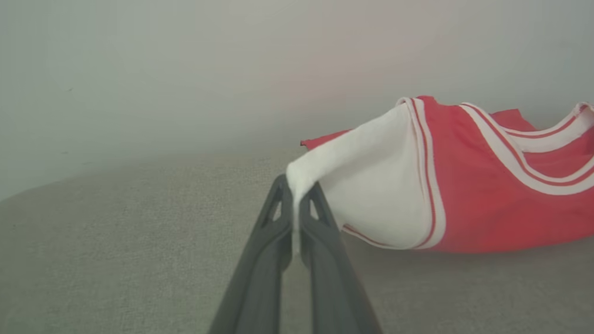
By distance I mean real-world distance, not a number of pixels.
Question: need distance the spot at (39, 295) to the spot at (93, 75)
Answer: 31.0cm

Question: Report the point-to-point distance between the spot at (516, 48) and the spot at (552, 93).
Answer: 14.8cm

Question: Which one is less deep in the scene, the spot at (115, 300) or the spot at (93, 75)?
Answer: the spot at (115, 300)

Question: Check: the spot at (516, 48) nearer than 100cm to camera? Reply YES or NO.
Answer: YES

